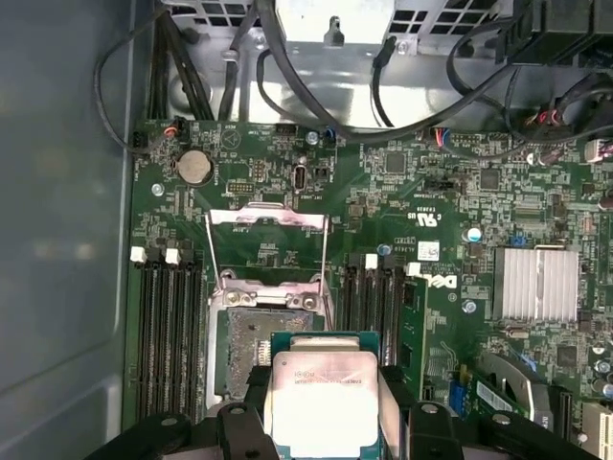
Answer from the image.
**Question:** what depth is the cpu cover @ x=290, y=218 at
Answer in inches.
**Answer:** roughly 9.0 inches

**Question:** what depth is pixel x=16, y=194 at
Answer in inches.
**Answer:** roughly 5.8 inches

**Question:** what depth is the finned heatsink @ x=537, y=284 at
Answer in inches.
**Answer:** roughly 8.6 inches

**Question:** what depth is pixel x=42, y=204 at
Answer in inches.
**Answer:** roughly 6.4 inches

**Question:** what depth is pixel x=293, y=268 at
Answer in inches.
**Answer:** roughly 9.2 inches

